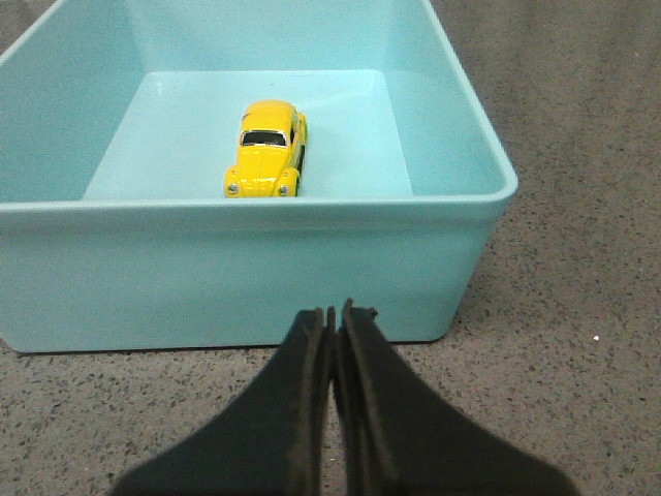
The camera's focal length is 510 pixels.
Q1. how far is it the surface at (351, 161) to the surface at (278, 194)
A1. 8 centimeters

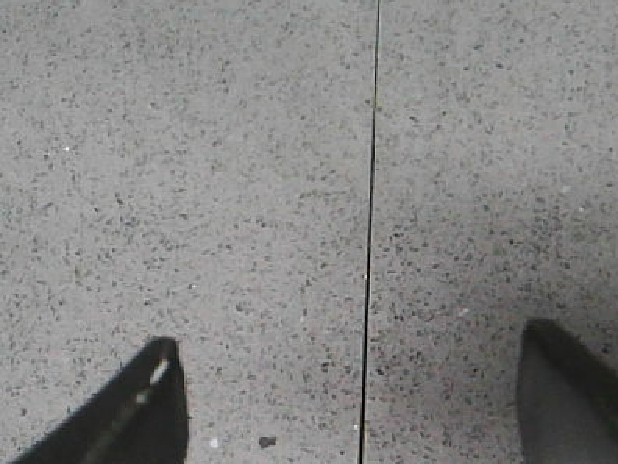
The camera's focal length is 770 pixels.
Q2. how far is it the surface at (389, 210) to the surface at (270, 317)
A2. 7 centimeters

